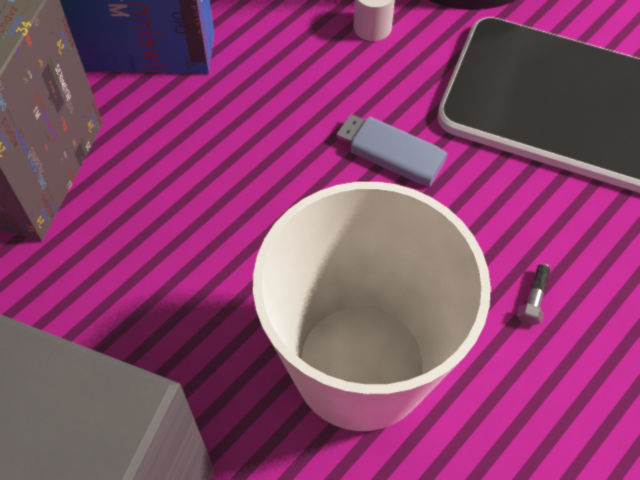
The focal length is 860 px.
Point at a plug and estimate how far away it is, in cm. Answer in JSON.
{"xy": [393, 149], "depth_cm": 40.0}
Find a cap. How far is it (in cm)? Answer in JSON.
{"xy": [373, 18], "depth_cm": 43.1}
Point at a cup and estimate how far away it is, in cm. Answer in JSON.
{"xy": [370, 299], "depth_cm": 36.1}
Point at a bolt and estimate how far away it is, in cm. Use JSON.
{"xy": [535, 297], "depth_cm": 36.4}
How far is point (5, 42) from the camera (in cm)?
32.5
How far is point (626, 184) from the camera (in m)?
0.396
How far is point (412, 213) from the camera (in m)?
0.312
